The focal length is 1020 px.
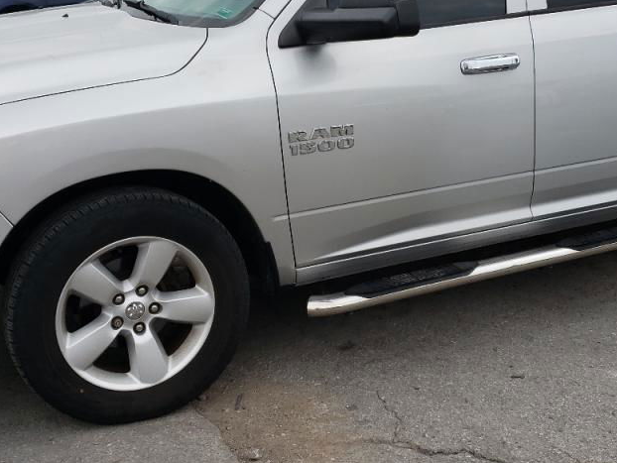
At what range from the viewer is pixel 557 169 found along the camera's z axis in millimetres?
4208

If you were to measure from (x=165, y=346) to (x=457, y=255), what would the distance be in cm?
170

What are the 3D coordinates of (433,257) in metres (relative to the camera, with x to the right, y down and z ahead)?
(0.53, 0.11, 4.31)

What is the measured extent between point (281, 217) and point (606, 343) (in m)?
1.53

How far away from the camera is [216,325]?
368 cm

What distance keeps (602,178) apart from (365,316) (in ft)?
4.03

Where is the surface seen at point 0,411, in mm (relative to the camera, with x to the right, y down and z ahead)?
(-1117, 652, 3846)

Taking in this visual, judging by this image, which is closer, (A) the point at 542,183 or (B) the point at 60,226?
(B) the point at 60,226

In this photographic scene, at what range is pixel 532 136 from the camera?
408 cm

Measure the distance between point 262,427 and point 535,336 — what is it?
1.34 m

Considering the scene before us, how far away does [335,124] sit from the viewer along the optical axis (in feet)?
12.2

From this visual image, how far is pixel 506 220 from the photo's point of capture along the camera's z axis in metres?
4.20

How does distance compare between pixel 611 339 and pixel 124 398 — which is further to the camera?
pixel 611 339

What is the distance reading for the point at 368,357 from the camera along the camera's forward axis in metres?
4.20

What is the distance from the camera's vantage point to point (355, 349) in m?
4.29

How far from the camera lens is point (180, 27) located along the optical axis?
388 cm

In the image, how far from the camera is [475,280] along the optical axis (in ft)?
13.1

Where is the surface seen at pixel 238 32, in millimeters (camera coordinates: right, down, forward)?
(-254, -724, 3672)

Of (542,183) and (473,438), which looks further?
(542,183)

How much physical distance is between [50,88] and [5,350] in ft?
4.75

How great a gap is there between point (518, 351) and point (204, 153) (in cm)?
158
